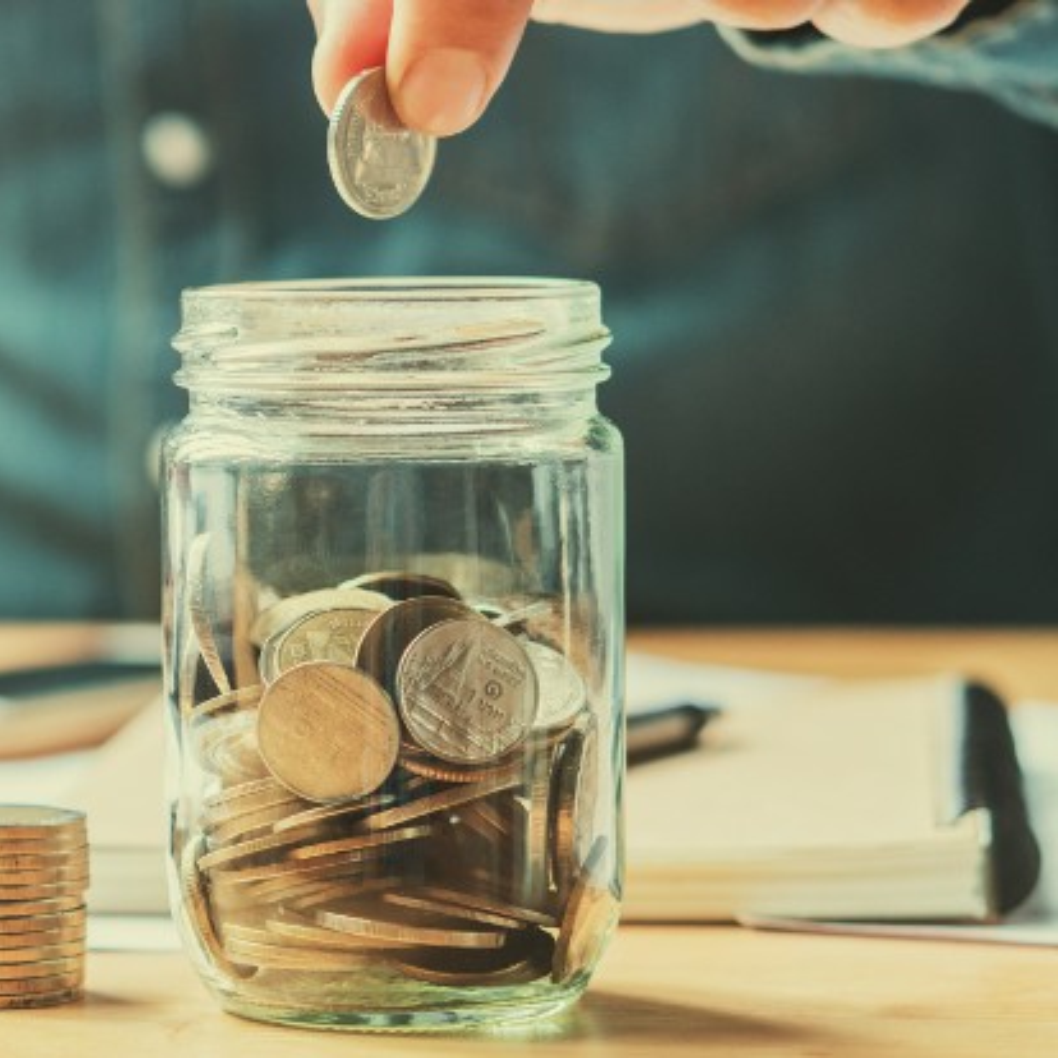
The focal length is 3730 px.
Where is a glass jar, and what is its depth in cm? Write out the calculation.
Position in the image: (394, 647)
Edges: (389, 284), (399, 1026)
Size in the image = sqrt((399 - 389)^2 + (1026 - 284)^2) = 742 px
Real size: about 10.4 cm
Distance = focal length * real size / size in the image = 3730 * 10.4 / 742 = 52.3 cm
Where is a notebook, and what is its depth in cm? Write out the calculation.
Position in the image: (742, 808)
Edges: (90, 831), (1026, 808)
Size in the image = sqrt((1026 - 90)^2 + (831 - 808)^2) = 936 px
Real size: about 15.2 cm
Distance = focal length * real size / size in the image = 3730 * 15.2 / 936 = 60.6 cm
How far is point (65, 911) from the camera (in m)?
0.541
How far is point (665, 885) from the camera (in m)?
0.590
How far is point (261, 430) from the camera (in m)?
0.537
